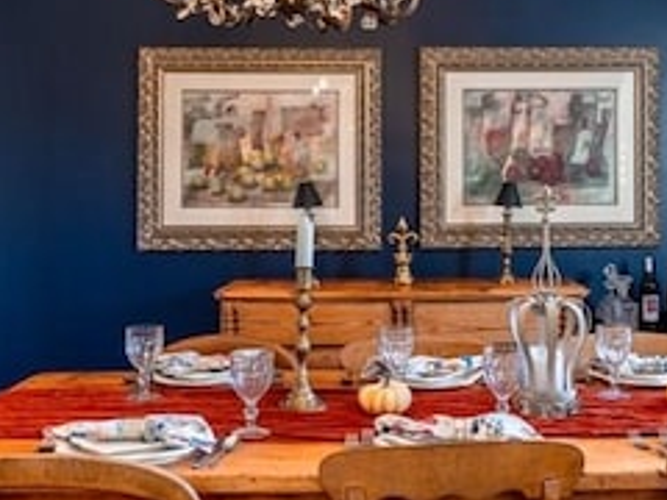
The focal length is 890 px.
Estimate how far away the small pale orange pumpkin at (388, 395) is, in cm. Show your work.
Edges: (357, 398), (412, 394)
True size ~ 13.0 cm
Apparent size = sqrt((412 - 357)**2 + (398 - 394)**2) = 55 px
Distance = focal length * true size / apparent size = 890 * 13.0 / 55 = 210.4 cm
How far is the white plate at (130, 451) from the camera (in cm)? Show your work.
Edges: (52, 451), (191, 455)
True size ~ 27.5 cm
Apparent size = sqrt((191 - 52)**2 + (455 - 451)**2) = 139 px
Distance = focal length * true size / apparent size = 890 * 27.5 / 139 = 176.1 cm
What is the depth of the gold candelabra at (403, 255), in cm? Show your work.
Edges: (402, 216), (402, 286)
True size ~ 31.8 cm
Apparent size = 286 - 216 = 70 px
Distance = focal length * true size / apparent size = 890 * 31.8 / 70 = 404.3 cm
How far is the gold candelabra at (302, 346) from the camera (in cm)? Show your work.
Edges: (297, 268), (305, 412)
True size ~ 34.8 cm
Apparent size = sqrt((305 - 297)**2 + (412 - 268)**2) = 144 px
Distance = focal length * true size / apparent size = 890 * 34.8 / 144 = 215.1 cm
